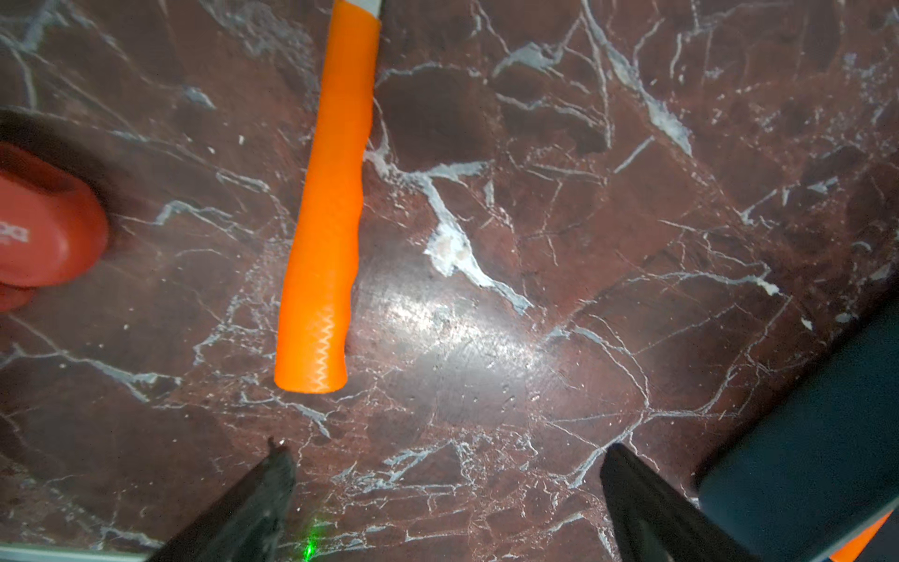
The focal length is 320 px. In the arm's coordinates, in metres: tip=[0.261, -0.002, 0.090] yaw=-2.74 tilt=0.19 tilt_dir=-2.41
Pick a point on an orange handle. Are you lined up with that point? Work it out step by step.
Orange handle: pixel (327, 218)
Going straight down, the gripper lands at: (422, 322)
Offset right in the image ≈ -0.037 m
Offset up in the image ≈ 0.057 m
Image right, in the arm's axes = (cos(yaw), sin(yaw)) = (cos(-2.74), sin(-2.74)) = (-0.920, -0.391)
Image up, in the arm's axes = (-sin(yaw), cos(yaw)) = (0.391, -0.920)
Move = offset right * image right + offset up * image up = -0.037 * (-0.920, -0.391) + 0.057 * (0.391, -0.920) = (0.056, -0.038) m
New position = tip + move = (0.261, -0.002) + (0.056, -0.038) = (0.317, -0.040) m
Distance to move = sqrt(0.056^2 + (-0.038)^2) = 0.068 m
Lined up (within 0.02 m)? 0.068 >= 0.02, so no
